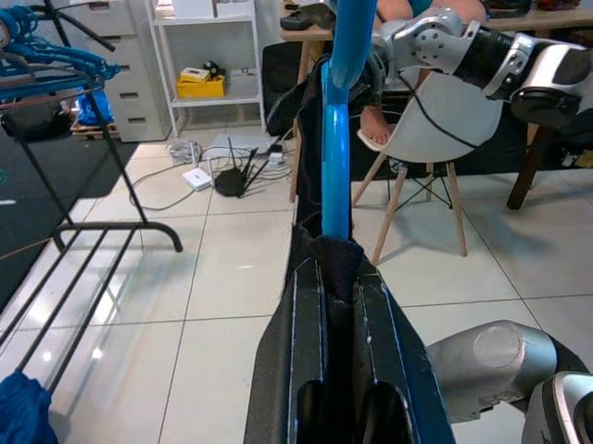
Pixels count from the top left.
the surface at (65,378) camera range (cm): 102.4
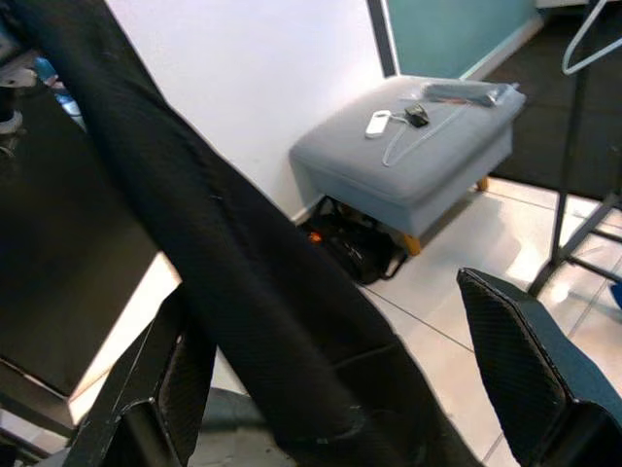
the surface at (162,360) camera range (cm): 7.6
